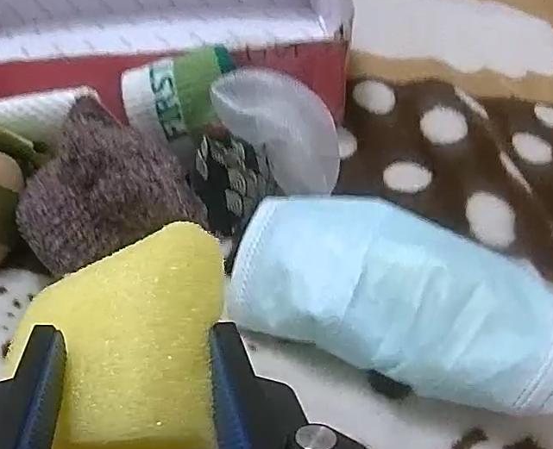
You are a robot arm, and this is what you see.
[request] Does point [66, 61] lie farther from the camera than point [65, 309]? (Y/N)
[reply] Y
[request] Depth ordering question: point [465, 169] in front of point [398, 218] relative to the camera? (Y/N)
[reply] N
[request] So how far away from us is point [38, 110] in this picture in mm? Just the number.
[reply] 223
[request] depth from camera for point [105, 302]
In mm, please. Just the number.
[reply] 127
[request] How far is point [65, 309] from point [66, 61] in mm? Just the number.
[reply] 169
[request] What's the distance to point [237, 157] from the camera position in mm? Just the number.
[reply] 216
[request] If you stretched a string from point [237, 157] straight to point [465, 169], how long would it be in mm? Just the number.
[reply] 117
